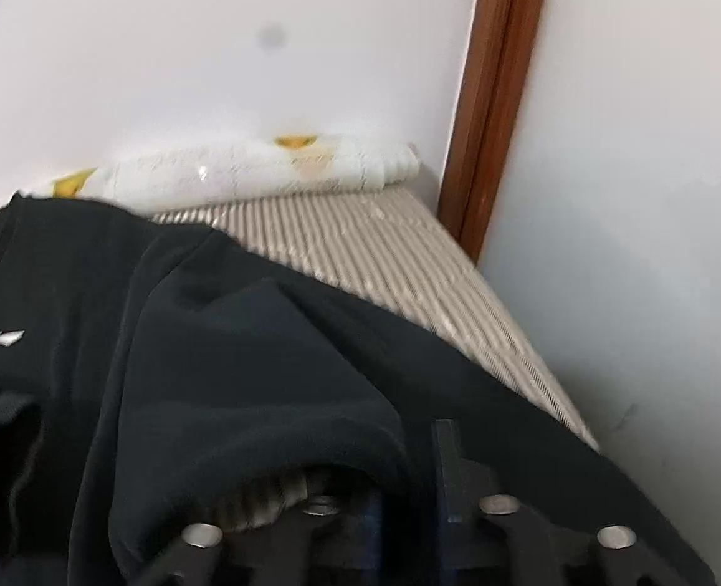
[request] Is it the rolled white towel @ 264,171 or the sweatshirt @ 90,314 that's farther from the camera?
[reply] The rolled white towel
[request] Which is farther from the spot the photo was taken from, the spot at pixel 648,185 or the spot at pixel 308,69?
[reply] The spot at pixel 308,69
[request] What distance is there between the sweatshirt @ 90,314 and the rolled white towel @ 264,171? I need it in inches.
[reply] 8.0 inches
[request] Which one is less deep in the scene, the spot at pixel 535,56 or the spot at pixel 83,292?
[reply] The spot at pixel 83,292
[request] Which is the more distant of the spot at pixel 410,252 and the spot at pixel 565,379?
[reply] The spot at pixel 565,379
[request] How much distance separates the camera from the spot at pixel 621,79? I need it in inches.
[reply] 9.3 inches
